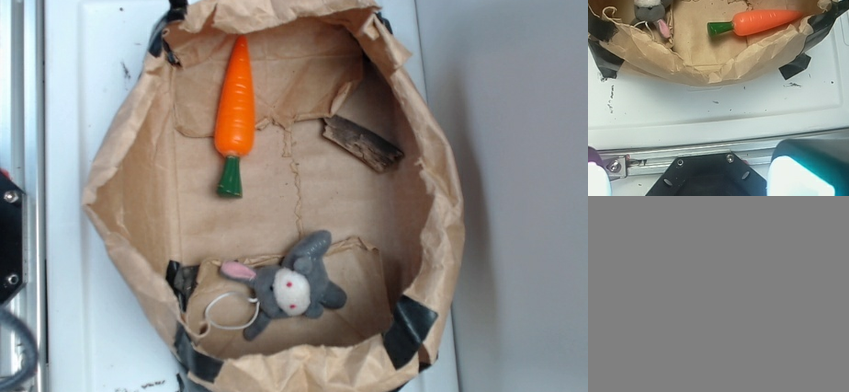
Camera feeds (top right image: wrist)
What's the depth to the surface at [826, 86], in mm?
312
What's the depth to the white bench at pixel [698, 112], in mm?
289
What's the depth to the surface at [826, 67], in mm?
313
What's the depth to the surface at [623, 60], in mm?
200
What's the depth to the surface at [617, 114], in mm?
275
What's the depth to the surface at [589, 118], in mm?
270
